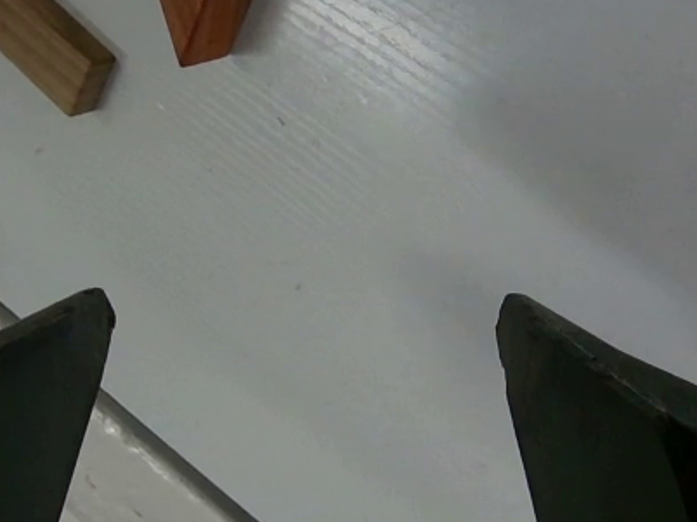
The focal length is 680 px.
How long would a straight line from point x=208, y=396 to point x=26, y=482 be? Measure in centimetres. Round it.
22 centimetres.
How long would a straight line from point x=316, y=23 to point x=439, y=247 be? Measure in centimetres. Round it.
9 centimetres.
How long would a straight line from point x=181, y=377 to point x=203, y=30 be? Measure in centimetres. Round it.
18 centimetres.
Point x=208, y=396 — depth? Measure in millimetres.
330 millimetres.
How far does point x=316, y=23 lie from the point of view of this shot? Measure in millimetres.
230 millimetres.
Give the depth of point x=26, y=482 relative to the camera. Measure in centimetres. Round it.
11 centimetres.
